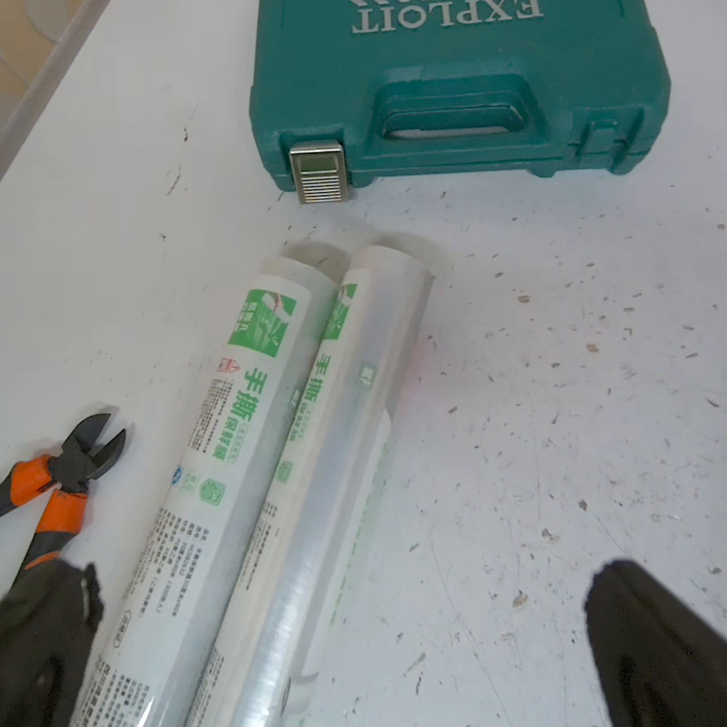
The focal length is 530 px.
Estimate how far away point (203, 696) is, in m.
0.222
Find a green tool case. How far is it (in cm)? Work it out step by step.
Position in the image: (460, 47)
Endpoints: (255, 62), (650, 26)
Size in the image = sqrt((650 - 255)**2 + (62 - 26)**2) = 397 px
Physical size ~ 23.6 cm
Distance from the camera = focal length * physical size / size in the image = 530 * 23.6 / 397 = 31.5 cm
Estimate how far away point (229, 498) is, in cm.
24.3
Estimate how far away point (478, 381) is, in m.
0.299
